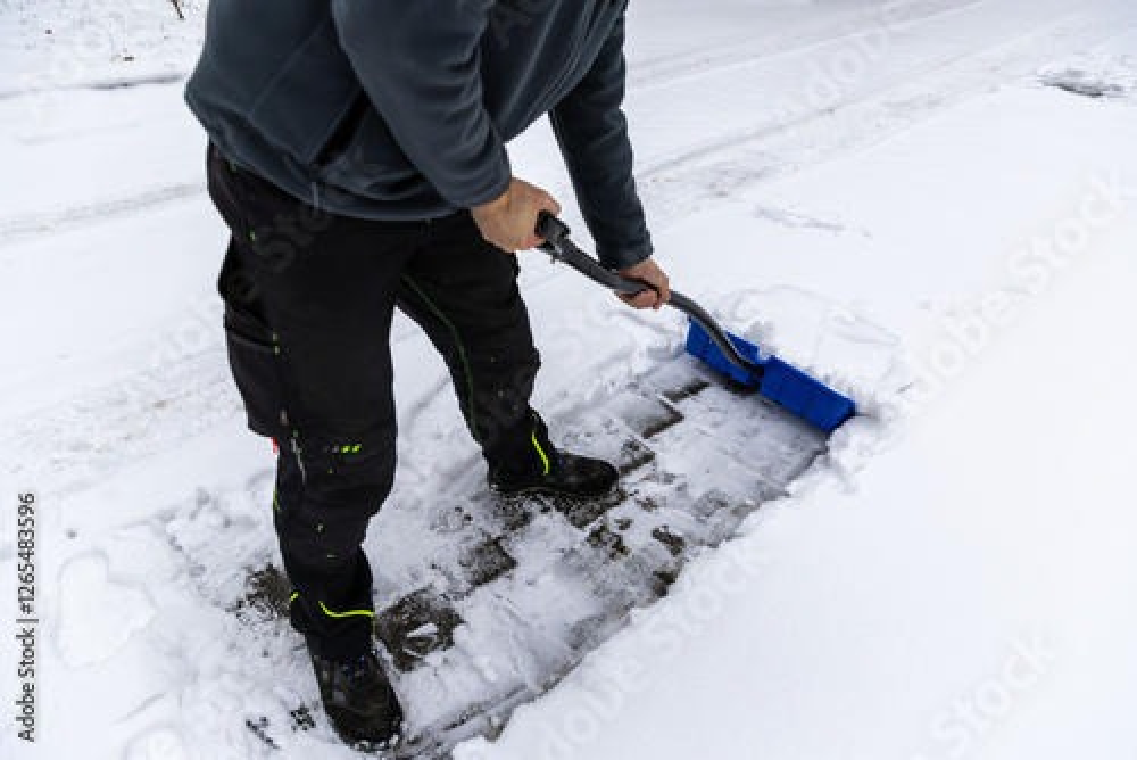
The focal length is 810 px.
[INFO] viewer distance to the jacket sleeve at pixel (603, 158): 1.4 m
[INFO] more distant: the snow shovel at pixel (715, 340) or point (301, 299): the snow shovel at pixel (715, 340)
[INFO] the black work trousers at pixel (344, 372) distance from the jacket sleeve at pixel (603, 158): 0.6 m
[INFO] the black boot at pixel (562, 478) distance to camera: 1.7 m
[INFO] point (887, 294) observed depth: 2.4 m
